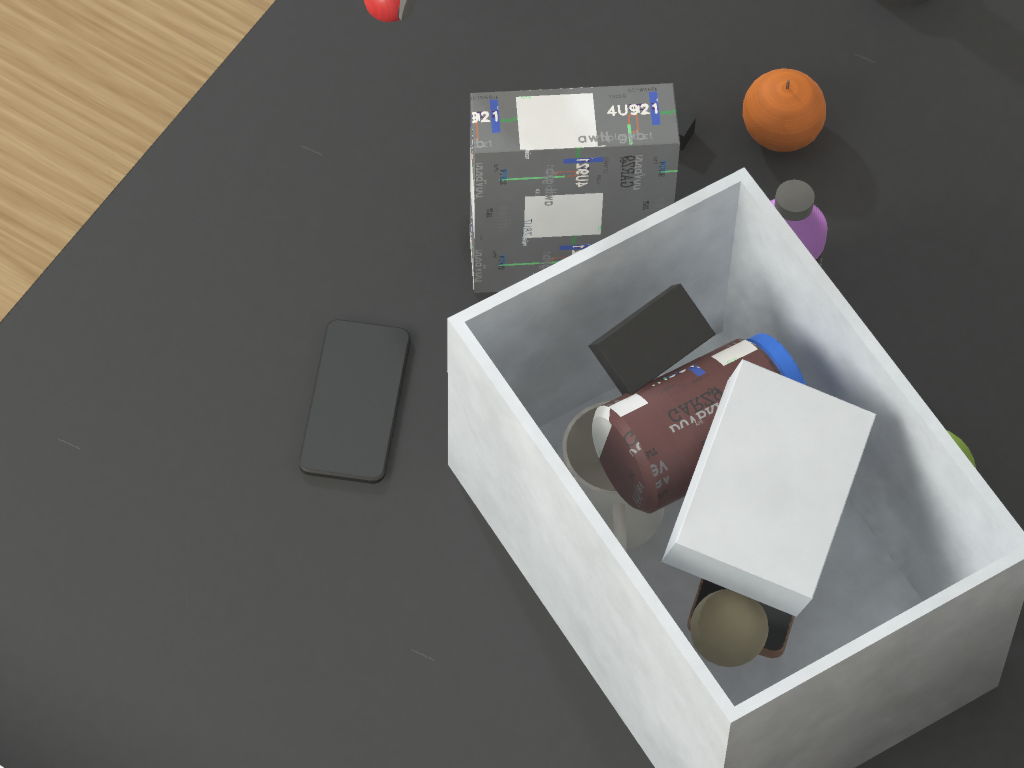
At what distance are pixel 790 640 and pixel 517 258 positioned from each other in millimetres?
381

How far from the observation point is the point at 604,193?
2763 mm

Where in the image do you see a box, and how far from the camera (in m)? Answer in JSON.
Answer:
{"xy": [652, 339], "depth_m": 2.632}

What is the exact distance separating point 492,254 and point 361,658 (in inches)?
13.71

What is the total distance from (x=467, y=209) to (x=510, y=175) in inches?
7.45

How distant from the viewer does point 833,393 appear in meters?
2.702

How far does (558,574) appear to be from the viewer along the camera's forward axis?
8.719 ft

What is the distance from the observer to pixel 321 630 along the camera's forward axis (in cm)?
272.0

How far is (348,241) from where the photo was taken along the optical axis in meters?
2.900

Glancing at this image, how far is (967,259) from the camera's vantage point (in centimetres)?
289.9

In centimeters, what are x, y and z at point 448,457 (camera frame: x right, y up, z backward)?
(-5.0, -5.8, -278.4)

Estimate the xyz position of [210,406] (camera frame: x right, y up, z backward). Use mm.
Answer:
(-239, -18, -2820)

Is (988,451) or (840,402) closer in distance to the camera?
(840,402)

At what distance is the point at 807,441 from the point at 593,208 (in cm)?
31.5

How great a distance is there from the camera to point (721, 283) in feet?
9.149

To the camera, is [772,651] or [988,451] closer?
[772,651]

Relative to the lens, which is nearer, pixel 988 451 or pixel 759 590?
pixel 759 590

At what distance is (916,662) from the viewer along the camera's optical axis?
2.558 metres
